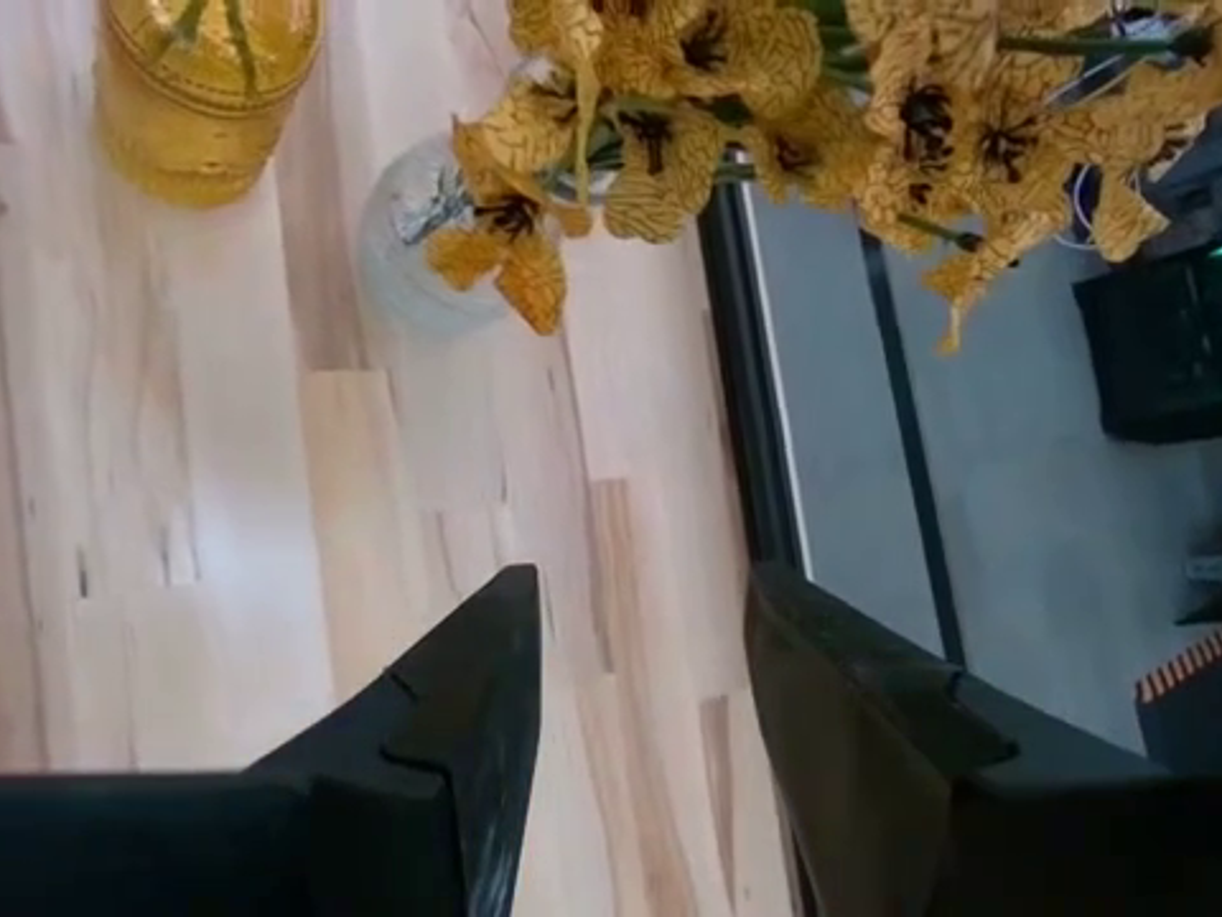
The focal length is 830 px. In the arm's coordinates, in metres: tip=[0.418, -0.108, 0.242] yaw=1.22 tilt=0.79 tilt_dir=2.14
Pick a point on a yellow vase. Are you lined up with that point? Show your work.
Yellow vase: at (202, 59)
Going straight down, the gripper lands at: (259, 642)
Gap right in the image: about -0.053 m
Gap up in the image: about 0.167 m
Image right, in the arm's axes = (cos(yaw), sin(yaw)) = (cos(1.22), sin(1.22)) = (0.344, 0.939)
Image up, in the arm's axes = (-sin(yaw), cos(yaw)) = (-0.939, 0.344)
Move = gap right * image right + gap up * image up = -0.053 * (0.344, 0.939) + 0.167 * (-0.939, 0.344) = (-0.175, 0.008) m
Goal = tip + move = (0.418, -0.108) + (-0.175, 0.008) = (0.243, -0.100) m
Length of the move = sqrt((-0.175)^2 + 0.008^2) = 0.175 m
Lined up (within 0.02 m)? 0.175 >= 0.02, so no
